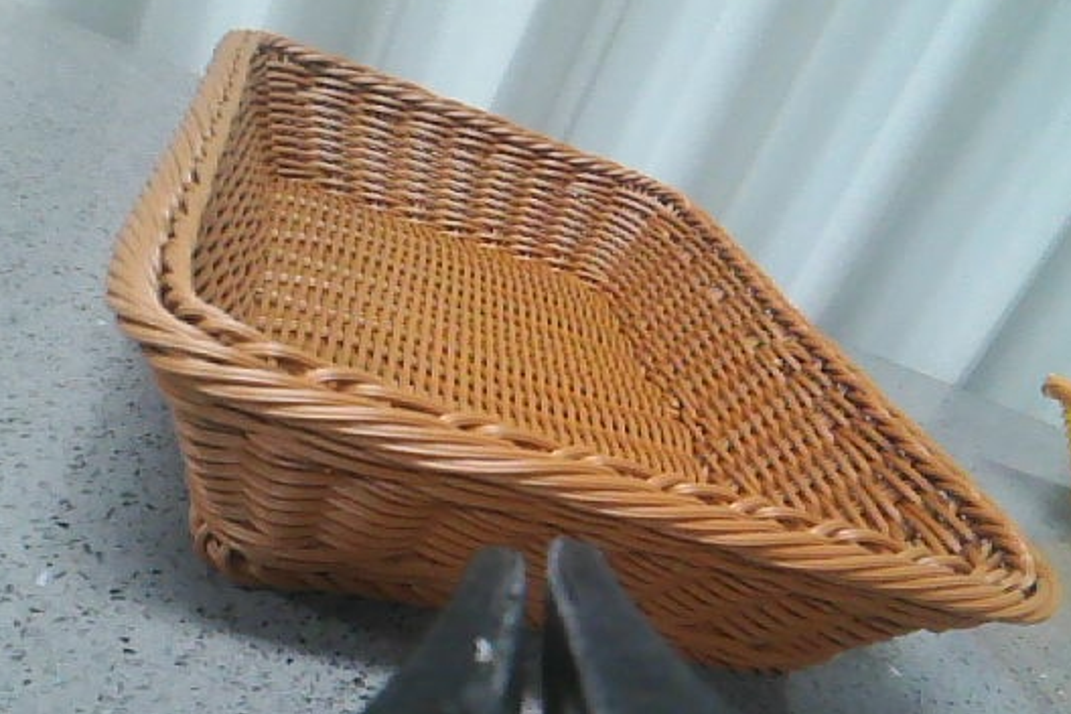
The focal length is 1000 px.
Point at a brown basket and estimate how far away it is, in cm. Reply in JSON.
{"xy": [435, 331], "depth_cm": 36.3}
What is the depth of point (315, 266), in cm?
37.1
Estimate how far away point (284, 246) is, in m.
0.375
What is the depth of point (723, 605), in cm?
23.3
